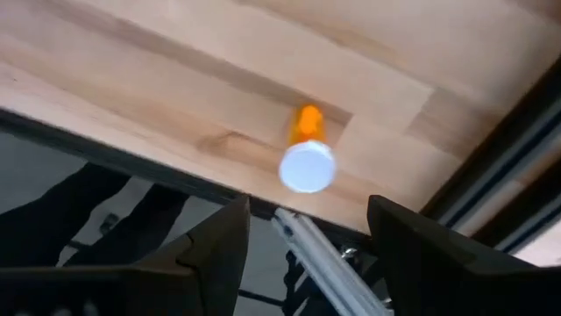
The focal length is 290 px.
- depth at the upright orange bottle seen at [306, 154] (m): 0.136
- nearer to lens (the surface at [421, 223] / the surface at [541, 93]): surface at [421, 223]
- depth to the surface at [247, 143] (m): 0.206
